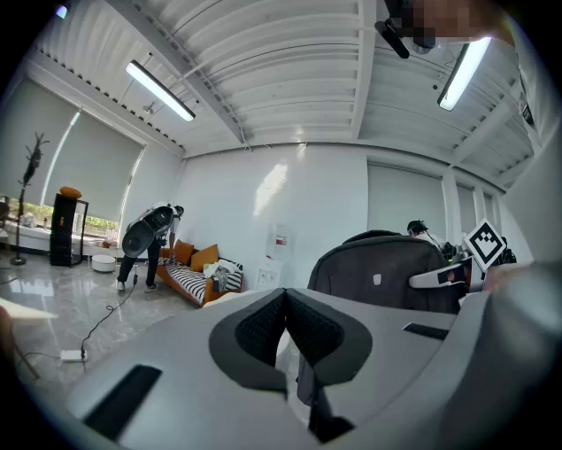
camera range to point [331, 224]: 1.69 meters.
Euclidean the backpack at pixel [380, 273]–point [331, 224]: 1.51 meters.
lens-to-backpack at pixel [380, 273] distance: 0.25 meters.
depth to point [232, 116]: 1.71 meters.
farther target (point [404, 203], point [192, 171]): Point [192, 171].
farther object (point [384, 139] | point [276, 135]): Point [276, 135].
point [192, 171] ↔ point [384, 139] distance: 3.84 meters.
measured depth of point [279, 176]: 2.03 meters.
